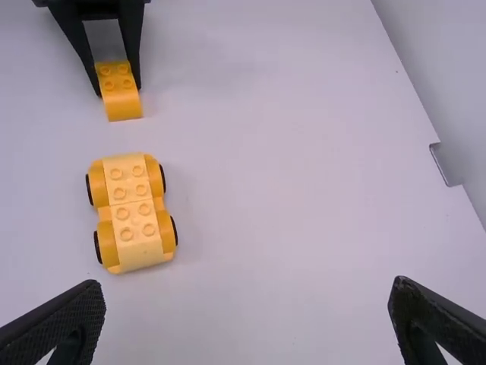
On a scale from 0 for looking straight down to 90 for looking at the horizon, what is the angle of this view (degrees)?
28°
